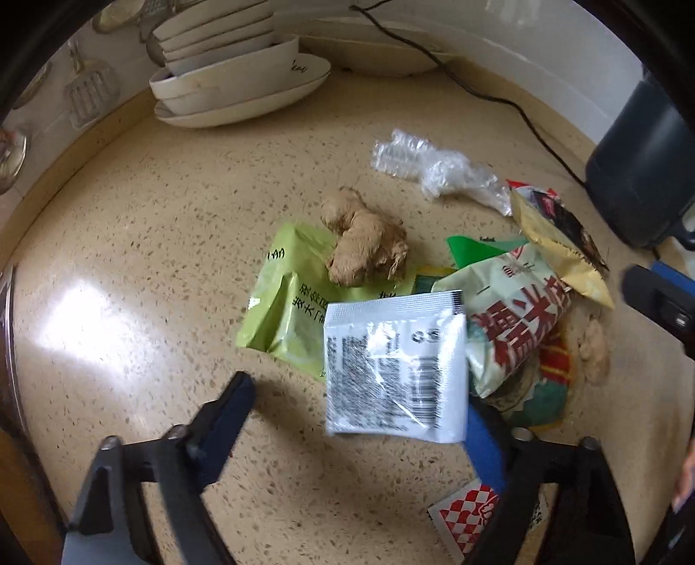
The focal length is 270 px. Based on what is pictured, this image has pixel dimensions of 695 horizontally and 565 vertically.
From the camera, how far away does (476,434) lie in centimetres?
7.4

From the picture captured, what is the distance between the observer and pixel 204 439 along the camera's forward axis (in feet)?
0.20

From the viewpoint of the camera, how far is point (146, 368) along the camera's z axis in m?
0.11

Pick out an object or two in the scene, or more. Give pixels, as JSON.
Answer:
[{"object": "ginger root", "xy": [367, 247]}, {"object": "white sachet", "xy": [393, 365]}, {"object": "green packet", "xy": [286, 313]}]

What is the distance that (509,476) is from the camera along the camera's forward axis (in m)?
0.05

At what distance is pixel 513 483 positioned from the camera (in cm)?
4.5

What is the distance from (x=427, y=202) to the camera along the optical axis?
6.80 inches

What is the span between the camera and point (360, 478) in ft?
0.33

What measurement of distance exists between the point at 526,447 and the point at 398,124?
262 millimetres

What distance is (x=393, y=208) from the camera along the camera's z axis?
167 mm

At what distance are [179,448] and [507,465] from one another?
0.09 metres

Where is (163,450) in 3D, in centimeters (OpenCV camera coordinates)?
(-4.9, 4.4, 5.2)

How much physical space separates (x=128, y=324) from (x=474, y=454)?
182 millimetres

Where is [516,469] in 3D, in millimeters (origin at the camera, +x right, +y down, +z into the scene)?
(45, 47, 49)
